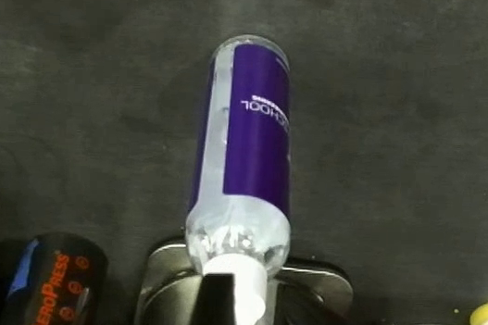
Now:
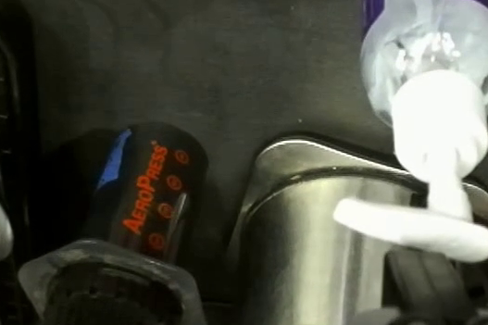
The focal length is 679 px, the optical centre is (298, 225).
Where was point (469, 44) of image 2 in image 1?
[256, 232]
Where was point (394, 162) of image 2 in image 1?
hidden
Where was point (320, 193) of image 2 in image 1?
hidden
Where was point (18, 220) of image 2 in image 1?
out of view
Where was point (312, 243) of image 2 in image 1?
out of view
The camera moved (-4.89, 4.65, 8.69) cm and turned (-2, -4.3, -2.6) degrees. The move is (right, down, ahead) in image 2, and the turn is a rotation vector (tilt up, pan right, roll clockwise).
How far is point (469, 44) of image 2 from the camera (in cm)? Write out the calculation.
In image 1: (256, 232)
Lens distortion: small
Corrected for the turn = (256, 232) rotated by (2, 4.3, 2.6) degrees = (307, 208)
Parallax in y = 208 - 44 = 164 px
Pixels from centre = 208 - 225 = -17 px
Depth = (focal length * move down - pixels from centre * move ahead) / parallax = (679 * 4.65 - (-17) * 8.69) / 164 = (3157.35 - (-147.73)) / 164 = 3305.08 / 164 = 20.2 cm
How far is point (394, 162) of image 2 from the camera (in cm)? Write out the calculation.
In image 1: hidden, so can't triangulate
Depth: about 42.7 cm
